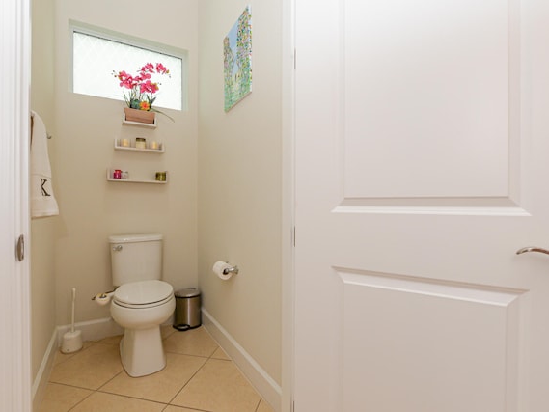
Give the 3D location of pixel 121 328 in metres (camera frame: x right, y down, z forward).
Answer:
(-1.19, 0.96, 2.17)

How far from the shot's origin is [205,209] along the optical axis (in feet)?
7.51

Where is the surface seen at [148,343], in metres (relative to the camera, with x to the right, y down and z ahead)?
(-0.77, 0.84, 1.69)

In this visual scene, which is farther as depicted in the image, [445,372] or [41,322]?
[41,322]

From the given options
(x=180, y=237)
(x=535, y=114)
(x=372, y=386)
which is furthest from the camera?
(x=180, y=237)

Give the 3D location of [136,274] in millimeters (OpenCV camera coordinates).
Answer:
(-1021, 509, 2063)

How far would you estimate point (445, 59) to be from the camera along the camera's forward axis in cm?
71

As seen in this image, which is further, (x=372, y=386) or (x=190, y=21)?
(x=190, y=21)

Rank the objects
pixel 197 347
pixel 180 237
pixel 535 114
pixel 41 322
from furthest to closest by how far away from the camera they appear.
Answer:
pixel 180 237, pixel 197 347, pixel 41 322, pixel 535 114

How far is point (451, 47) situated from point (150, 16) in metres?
2.46

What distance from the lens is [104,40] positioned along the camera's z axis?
2.24 meters

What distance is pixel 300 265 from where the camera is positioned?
1.04 m

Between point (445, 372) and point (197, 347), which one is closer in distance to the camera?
point (445, 372)

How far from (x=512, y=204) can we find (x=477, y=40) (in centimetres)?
42

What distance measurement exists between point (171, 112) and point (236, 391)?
2117 millimetres

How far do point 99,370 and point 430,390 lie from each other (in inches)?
72.5

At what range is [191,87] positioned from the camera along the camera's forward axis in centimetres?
244

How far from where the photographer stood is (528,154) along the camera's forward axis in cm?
62

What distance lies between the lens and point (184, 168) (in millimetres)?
2432

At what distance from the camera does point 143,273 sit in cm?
209

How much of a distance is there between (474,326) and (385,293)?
231 millimetres

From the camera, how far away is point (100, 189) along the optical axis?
6.99 feet

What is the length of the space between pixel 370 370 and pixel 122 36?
110 inches
